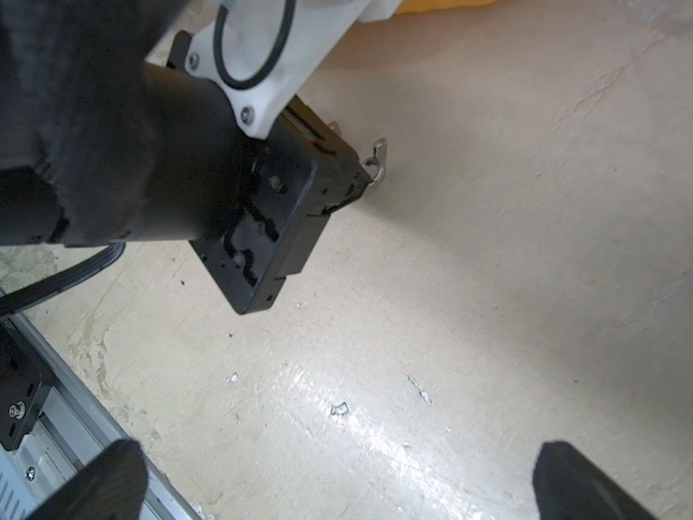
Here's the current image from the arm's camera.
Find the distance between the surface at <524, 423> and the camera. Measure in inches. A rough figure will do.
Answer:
8 inches
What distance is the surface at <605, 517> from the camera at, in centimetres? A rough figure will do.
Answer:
8 centimetres
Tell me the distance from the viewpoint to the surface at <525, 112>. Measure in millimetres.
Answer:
226 millimetres
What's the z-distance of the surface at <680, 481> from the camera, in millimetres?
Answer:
183 millimetres
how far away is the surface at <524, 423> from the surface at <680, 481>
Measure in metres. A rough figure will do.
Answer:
0.06 metres
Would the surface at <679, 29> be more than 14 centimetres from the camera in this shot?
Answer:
Yes
